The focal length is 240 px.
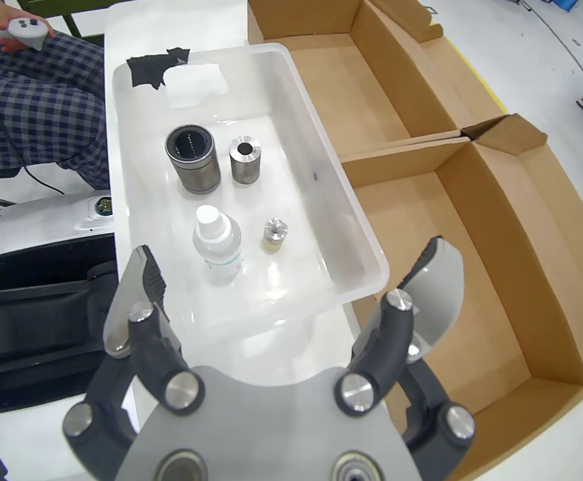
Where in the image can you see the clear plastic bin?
(359,216)

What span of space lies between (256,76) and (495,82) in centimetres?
221.8

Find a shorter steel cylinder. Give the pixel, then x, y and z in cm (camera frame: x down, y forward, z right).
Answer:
[244,161], at (-9.3, 26.6, -5.7)

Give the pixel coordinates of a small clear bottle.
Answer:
(218, 244)

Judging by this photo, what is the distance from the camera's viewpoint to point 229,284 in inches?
10.85

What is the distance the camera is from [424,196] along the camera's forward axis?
34.5 centimetres

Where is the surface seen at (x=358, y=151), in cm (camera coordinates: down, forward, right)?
(-10.5, 27.3, 7.7)

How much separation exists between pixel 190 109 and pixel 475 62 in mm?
2321

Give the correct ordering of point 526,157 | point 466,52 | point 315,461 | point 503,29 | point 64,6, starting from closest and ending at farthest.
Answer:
point 315,461 < point 526,157 < point 64,6 < point 466,52 < point 503,29

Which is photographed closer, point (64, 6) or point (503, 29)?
point (64, 6)

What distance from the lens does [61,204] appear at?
484 mm

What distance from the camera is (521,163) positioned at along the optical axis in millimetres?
397

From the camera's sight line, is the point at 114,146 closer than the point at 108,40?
Yes

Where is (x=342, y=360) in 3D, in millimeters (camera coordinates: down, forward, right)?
(136, 270, 56)

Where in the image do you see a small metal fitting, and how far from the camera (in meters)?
(274, 234), 0.251 meters

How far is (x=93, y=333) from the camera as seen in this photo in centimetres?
50.3

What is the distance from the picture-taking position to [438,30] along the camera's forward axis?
1.559 feet

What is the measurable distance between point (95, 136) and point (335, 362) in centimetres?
57.5

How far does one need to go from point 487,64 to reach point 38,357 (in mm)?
2873

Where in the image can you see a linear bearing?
(192, 159)

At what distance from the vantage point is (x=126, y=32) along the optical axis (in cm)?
36.3

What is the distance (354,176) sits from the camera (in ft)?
0.987
